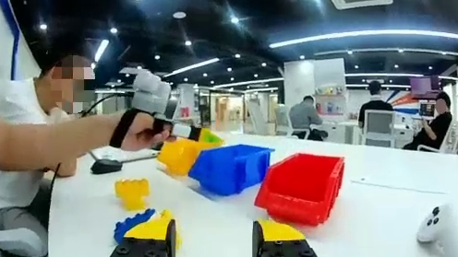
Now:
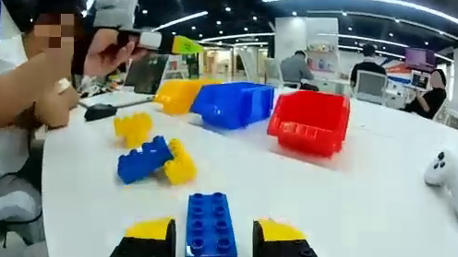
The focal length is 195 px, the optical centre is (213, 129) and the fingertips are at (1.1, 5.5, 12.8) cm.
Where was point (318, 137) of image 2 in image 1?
[304, 209]
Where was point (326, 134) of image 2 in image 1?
[312, 206]
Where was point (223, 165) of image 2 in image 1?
[212, 237]
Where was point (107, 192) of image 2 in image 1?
[104, 250]
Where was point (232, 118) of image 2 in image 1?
[226, 184]
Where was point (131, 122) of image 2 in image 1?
[130, 186]
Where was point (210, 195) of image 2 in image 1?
out of view
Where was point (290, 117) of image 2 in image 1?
[278, 189]
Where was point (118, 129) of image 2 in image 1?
[118, 191]
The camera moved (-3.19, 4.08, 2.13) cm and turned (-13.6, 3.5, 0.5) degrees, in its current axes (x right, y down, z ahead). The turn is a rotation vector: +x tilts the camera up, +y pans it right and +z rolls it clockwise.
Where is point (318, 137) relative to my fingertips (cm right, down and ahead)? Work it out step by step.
In image 1: (304, 209)
Lens distortion: large, but it has little effect on this depth
With the camera's turn undone = (304, 209) rotated by (13.6, -3.5, -0.5) degrees = (285, 157)
Shift in x = 285 - 318 = -33 px
Pixels from centre = 285 - 213 = 72 px
Depth = (focal length * move right - pixels from centre * move ahead) / shift = (195 * (-3.19) - 72 * 2.13) / (-33) = (-622.05 - 153.36) / (-33) = -775.41 / (-33) = 23.5 cm
Right of the camera: about 14.0 cm
Down from the camera: about 1.0 cm
From the fingertips = (right, down, depth) - fingertips = (14.0, 1.0, 23.5) - (1.1, 5.5, 12.8) = (12.9, -4.5, 10.7) cm
Between the fingers? no
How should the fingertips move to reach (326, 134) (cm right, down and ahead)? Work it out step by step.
In image 1: (312, 206)
Lens distortion: large, but it has little effect on this depth
With the camera's turn undone = (312, 206) rotated by (13.6, -3.5, -0.5) degrees = (293, 154)
Shift in x = 293 - 326 = -33 px
Pixels from centre = 293 - 213 = 80 px
Depth = (focal length * move right - pixels from centre * move ahead) / shift = (195 * (-3.19) - 80 * 2.13) / (-33) = (-622.05 - 170.4) / (-33) = -792.45 / (-33) = 24.0 cm
Right of the camera: about 15.7 cm
Down from the camera: about 0.7 cm
From the fingertips = (right, down, depth) - fingertips = (15.7, 0.7, 24.0) - (1.1, 5.5, 12.8) = (14.6, -4.8, 11.2) cm
Between the fingers? no
